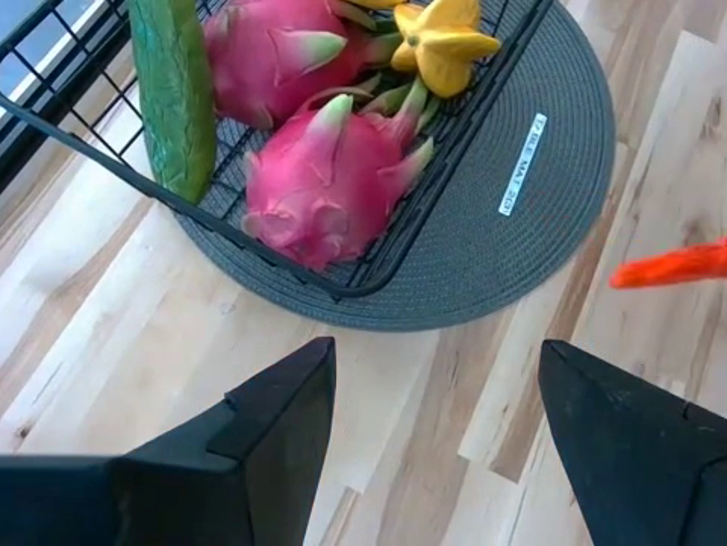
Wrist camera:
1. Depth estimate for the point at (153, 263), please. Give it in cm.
35.5 cm
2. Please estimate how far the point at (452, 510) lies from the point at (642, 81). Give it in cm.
38.4 cm
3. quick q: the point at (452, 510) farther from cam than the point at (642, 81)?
No
